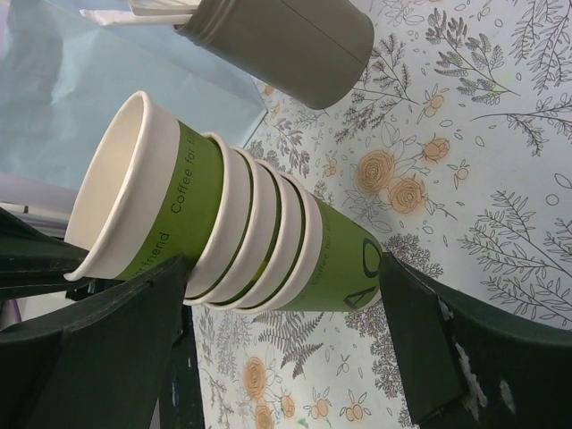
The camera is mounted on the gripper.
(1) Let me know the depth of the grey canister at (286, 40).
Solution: 290 mm
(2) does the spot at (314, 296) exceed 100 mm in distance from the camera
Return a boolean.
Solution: True
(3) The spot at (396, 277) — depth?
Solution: 128 mm
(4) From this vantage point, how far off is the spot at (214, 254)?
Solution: 151 mm
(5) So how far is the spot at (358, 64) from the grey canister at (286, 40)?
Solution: 77 mm
